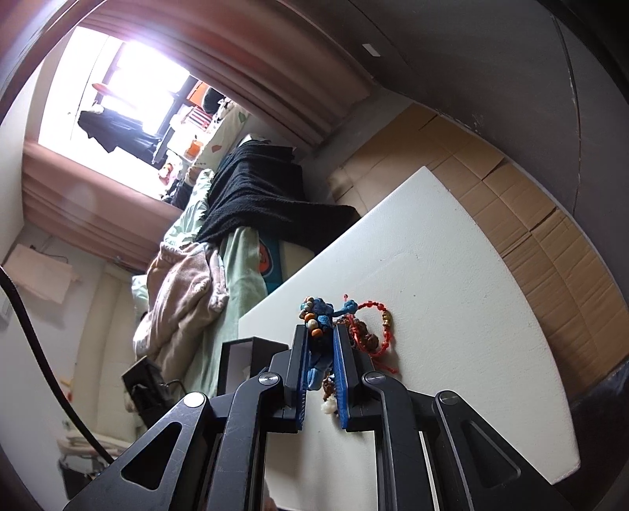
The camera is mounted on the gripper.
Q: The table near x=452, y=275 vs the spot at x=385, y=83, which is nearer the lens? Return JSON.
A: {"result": "table near x=452, y=275"}
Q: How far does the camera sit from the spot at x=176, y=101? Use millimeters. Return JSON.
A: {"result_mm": 1685}
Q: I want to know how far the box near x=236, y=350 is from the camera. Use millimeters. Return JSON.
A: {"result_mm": 373}
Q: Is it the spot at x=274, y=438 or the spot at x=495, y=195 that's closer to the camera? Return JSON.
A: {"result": "spot at x=274, y=438"}
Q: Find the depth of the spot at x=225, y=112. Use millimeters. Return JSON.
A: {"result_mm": 1258}
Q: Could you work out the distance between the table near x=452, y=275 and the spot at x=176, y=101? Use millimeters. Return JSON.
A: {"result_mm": 2750}
